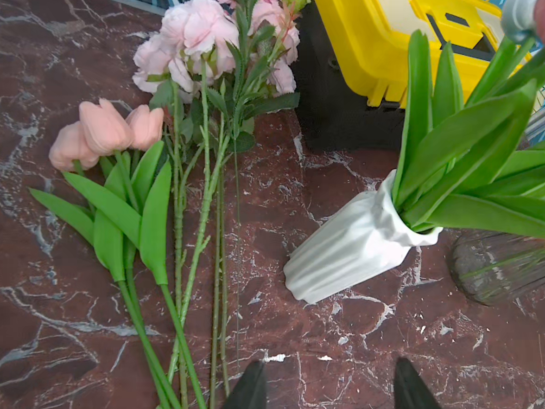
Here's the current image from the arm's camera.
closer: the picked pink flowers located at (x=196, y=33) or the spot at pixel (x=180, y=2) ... picked pink flowers located at (x=196, y=33)
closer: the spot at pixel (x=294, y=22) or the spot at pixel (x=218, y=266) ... spot at pixel (x=218, y=266)
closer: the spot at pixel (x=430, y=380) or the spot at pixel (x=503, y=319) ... spot at pixel (x=430, y=380)
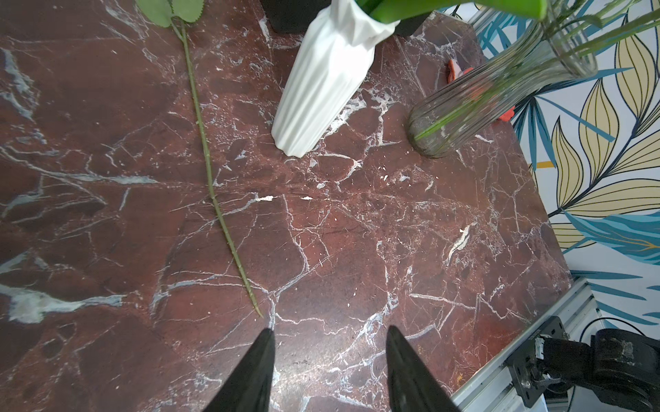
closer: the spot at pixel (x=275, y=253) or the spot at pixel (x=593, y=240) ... spot at pixel (x=275, y=253)
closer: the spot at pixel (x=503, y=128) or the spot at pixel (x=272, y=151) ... spot at pixel (x=272, y=151)
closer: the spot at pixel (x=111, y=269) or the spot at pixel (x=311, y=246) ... spot at pixel (x=111, y=269)
